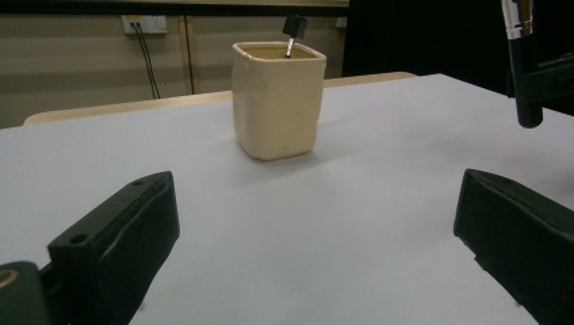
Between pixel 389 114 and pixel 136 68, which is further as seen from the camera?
pixel 136 68

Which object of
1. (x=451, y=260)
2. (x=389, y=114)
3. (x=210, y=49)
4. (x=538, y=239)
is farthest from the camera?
(x=210, y=49)

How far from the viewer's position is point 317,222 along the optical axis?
0.809ft

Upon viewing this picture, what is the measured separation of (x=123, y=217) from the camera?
6.6cm

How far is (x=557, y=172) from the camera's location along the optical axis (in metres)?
0.35

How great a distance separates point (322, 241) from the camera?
23.0 cm

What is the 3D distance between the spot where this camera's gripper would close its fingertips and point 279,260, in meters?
0.12

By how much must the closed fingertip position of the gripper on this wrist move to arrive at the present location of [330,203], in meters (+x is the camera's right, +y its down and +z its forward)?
(0.030, 0.030, 0.156)

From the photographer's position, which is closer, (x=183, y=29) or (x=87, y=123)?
(x=87, y=123)

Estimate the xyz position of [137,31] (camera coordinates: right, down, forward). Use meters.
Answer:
(-0.639, -0.557, 1.242)

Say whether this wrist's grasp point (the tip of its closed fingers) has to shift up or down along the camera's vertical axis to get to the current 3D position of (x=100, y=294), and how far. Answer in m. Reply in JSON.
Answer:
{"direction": "down", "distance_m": 0.019}

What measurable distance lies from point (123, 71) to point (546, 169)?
4.804 ft

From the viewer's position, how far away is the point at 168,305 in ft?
0.58

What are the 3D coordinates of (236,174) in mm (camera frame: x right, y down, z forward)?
(-52, 11, 297)

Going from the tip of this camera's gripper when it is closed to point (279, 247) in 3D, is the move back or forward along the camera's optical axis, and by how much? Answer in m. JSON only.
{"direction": "forward", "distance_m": 0.108}

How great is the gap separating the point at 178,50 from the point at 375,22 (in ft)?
3.13

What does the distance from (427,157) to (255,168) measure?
20.7cm

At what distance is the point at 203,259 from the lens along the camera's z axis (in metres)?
0.21

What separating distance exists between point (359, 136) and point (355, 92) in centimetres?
17.5

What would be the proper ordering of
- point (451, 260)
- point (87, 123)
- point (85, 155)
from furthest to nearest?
point (87, 123) → point (85, 155) → point (451, 260)

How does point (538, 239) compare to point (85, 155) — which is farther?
point (85, 155)

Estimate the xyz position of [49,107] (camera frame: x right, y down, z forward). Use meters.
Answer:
(-0.992, -0.229, 1.214)

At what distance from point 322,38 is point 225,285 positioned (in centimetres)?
183.9

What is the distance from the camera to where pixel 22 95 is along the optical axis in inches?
45.19

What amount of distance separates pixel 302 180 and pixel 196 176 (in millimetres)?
105

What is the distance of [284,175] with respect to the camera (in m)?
0.30

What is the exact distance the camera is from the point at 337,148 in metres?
0.36
